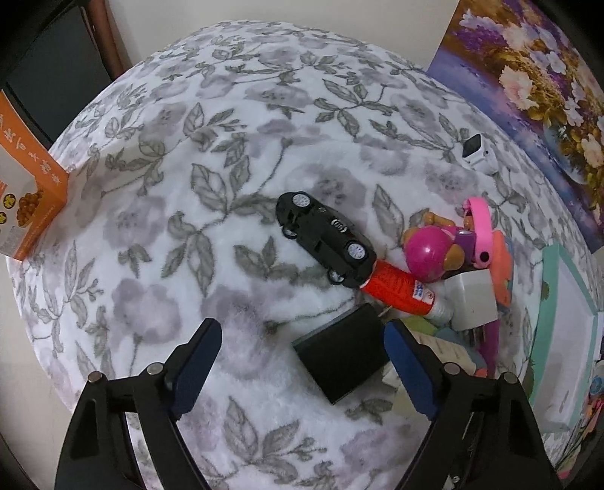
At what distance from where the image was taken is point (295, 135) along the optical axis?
0.616 ft

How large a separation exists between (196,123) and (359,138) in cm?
16.4

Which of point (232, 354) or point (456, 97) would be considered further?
point (456, 97)

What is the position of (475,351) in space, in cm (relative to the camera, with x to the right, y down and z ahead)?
(14.0, 7.4, 13.7)

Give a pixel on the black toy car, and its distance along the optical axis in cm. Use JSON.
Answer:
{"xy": [327, 245], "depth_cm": 13.8}

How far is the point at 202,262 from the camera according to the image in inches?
6.02

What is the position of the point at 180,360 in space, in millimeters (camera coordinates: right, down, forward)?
(-44, 37, 71)

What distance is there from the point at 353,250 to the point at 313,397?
0.322 feet

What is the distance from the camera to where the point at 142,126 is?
18.9 centimetres

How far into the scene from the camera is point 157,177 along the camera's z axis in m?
0.170

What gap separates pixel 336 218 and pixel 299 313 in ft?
0.213

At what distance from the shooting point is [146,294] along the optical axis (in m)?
0.143

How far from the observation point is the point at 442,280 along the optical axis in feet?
0.524

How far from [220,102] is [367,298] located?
242 millimetres

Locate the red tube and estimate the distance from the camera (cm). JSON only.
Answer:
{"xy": [393, 288], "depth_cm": 13.6}

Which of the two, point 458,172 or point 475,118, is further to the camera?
point 475,118

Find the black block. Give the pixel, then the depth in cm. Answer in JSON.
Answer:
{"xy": [342, 358], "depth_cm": 11.6}

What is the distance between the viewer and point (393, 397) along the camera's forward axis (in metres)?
0.136

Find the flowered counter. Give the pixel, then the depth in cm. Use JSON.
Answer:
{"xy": [264, 124], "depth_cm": 19.0}

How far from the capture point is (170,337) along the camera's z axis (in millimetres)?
137

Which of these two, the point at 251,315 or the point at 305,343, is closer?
the point at 305,343
